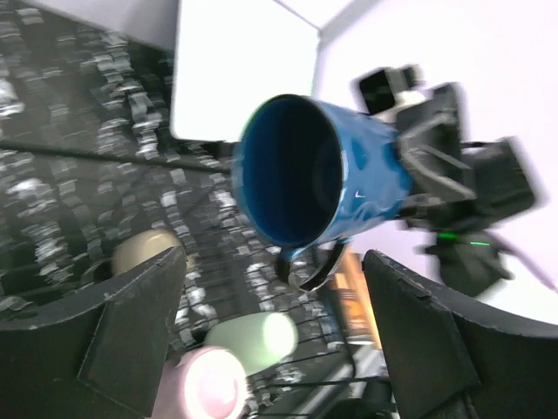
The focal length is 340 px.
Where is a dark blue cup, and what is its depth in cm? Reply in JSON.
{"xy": [320, 176], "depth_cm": 26.4}
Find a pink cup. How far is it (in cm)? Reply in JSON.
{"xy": [204, 386], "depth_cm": 33.4}
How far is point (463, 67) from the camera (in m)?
0.69
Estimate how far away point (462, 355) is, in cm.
7.3
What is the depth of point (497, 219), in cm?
32.1
